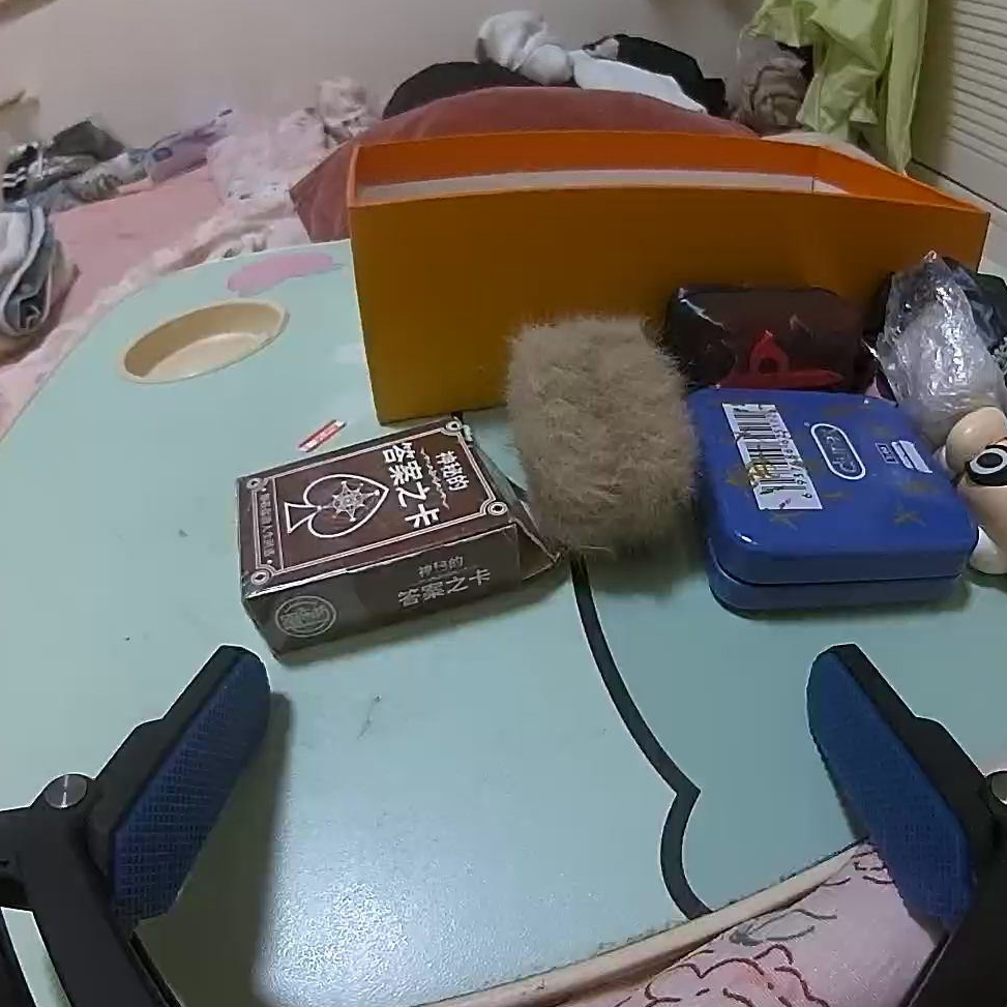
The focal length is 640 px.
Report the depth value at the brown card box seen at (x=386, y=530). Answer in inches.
4.7

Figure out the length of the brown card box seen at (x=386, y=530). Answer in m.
0.056

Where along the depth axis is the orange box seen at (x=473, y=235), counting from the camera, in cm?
15.2

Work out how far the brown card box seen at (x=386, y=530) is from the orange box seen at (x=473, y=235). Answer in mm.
78

